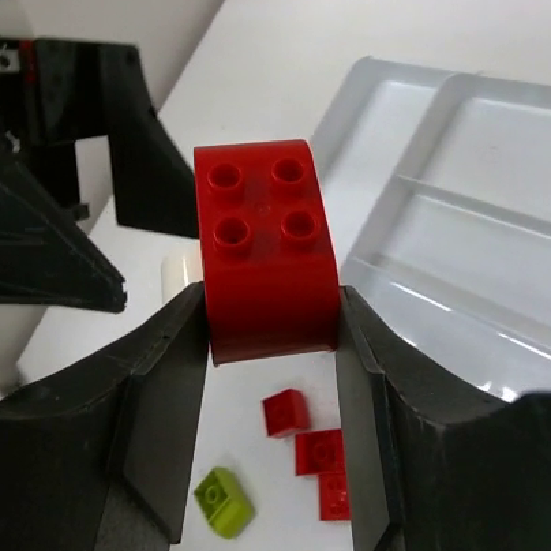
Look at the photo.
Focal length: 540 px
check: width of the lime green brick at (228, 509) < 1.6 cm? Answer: no
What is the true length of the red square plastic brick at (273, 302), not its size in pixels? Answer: about 5.6 cm
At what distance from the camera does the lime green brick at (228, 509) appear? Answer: about 43.8 cm
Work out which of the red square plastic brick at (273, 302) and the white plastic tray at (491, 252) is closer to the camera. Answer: the red square plastic brick
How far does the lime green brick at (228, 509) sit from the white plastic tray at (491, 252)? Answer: about 29.7 cm
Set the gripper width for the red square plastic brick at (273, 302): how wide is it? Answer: about 3.1 cm
